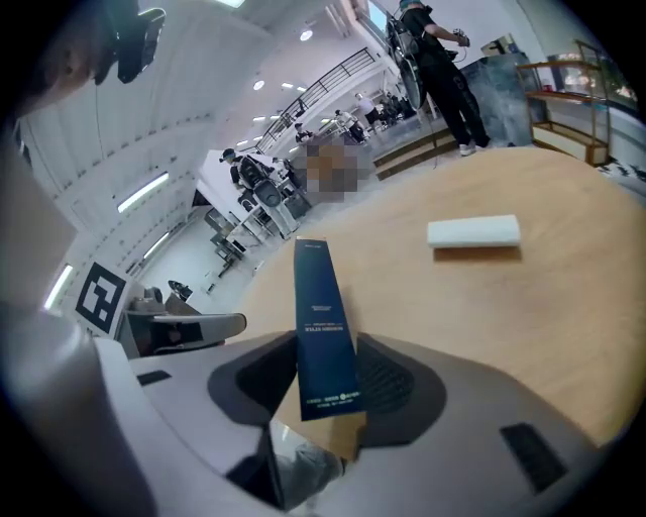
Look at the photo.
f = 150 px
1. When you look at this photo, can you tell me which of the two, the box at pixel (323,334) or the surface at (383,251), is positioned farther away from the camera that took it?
It's the surface at (383,251).
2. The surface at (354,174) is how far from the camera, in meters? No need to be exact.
Somewhere near 2.23 m.
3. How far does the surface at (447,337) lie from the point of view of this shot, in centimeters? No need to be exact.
Roughly 11 cm.
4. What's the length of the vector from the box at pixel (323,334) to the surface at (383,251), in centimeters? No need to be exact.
The distance is about 17 cm.
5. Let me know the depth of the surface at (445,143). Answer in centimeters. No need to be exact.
Looks like 118 cm.
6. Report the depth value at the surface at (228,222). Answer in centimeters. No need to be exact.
It's roughly 433 cm from the lens.
